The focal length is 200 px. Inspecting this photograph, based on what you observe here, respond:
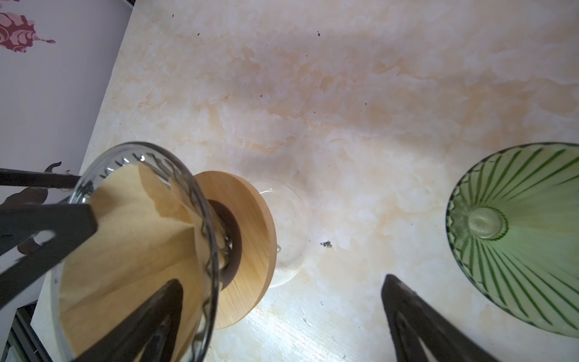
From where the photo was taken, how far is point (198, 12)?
0.363 meters

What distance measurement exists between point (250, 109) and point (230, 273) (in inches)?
8.56

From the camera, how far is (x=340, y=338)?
0.697 ft

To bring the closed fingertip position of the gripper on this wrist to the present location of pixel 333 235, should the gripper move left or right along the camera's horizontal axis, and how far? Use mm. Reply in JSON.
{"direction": "right", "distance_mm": 60}

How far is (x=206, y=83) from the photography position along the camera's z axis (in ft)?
1.092

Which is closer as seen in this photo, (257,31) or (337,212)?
(337,212)

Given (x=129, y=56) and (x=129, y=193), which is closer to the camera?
(x=129, y=193)

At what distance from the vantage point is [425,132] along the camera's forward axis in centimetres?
20.8

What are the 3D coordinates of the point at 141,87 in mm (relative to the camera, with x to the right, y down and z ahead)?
(-273, -154, 396)

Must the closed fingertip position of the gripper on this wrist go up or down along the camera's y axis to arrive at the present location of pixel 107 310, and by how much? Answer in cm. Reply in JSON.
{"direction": "down", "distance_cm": 1.9}

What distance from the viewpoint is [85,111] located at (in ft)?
1.549

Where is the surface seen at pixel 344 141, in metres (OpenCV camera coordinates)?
(0.075, -0.033, 0.237)

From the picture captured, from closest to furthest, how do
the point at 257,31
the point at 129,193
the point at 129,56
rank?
the point at 129,193
the point at 257,31
the point at 129,56

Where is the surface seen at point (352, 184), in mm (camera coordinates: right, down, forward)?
(80, 13, 228)

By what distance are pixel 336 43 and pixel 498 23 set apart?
15.6cm

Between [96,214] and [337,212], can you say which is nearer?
[96,214]

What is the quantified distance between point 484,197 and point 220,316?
214 millimetres

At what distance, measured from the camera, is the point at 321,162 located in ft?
0.803

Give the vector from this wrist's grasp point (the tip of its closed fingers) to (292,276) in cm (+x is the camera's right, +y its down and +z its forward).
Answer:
(1.4, 6.5, 14.6)

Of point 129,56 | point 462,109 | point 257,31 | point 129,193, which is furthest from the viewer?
point 129,56

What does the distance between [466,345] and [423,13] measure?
0.943 feet

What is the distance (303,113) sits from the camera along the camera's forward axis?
0.859 feet

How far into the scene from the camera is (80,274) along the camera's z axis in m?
0.109

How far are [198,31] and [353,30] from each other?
10.46 inches

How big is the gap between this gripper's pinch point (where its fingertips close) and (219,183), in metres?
0.080

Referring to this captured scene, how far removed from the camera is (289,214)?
0.251 metres
